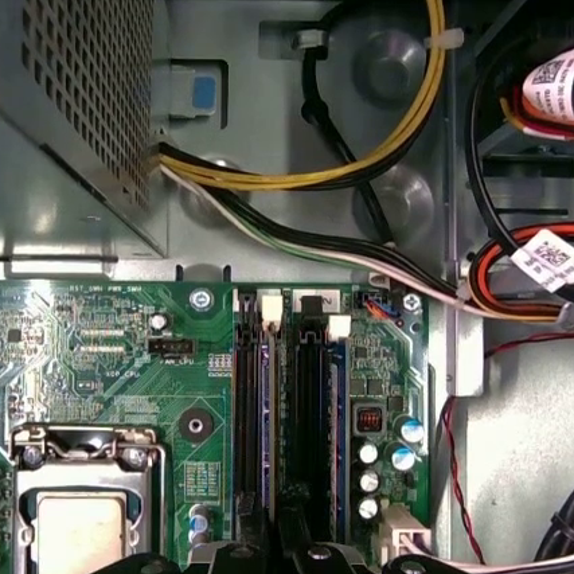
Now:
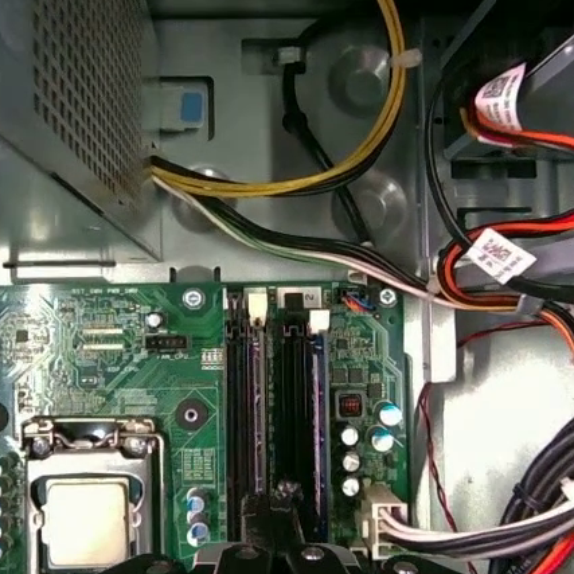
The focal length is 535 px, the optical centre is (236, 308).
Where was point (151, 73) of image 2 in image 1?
[161, 54]
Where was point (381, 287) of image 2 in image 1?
[405, 291]
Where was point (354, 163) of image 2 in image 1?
[381, 155]
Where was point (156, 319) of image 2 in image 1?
[161, 320]
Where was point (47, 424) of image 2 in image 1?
[39, 431]
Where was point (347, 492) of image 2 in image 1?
[364, 514]
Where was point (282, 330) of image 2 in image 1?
[298, 335]
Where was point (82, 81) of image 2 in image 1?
[85, 44]
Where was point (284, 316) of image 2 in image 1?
[300, 321]
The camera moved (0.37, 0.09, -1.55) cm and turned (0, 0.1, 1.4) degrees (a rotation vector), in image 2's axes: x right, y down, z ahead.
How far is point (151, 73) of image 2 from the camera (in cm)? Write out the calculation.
Same point in image 1: (161, 54)
Lens distortion: small
Corrected for the turn = (161, 54) rotated by (0, -0.1, -1.4) degrees = (154, 56)
Shift in y = 56 - 73 = -17 px
Pixels from centre = 56 - 308 = -252 px
Depth = (focal length * move down - pixels from centre * move ahead) / shift = (535 * 0.09 - (-252) * (-1.55)) / (-17) = (48.15 - 390.6) / (-17) = -342.45 / (-17) = 20.1 cm
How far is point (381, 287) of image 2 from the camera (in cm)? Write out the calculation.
Same point in image 1: (405, 291)
Lens distortion: small
Corrected for the turn = (405, 291) rotated by (0, -0.1, -1.4) degrees = (404, 287)
Shift in x = 404 - 381 = 23 px
Pixels from centre = 404 - 236 = 168 px
Depth = (focal length * move right - pixels from centre * move ahead) / shift = (535 * 0.37 - 168 * (-1.55)) / 23 = (197.95 - (-260.4)) / 23 = 458.35 / 23 = 19.9 cm
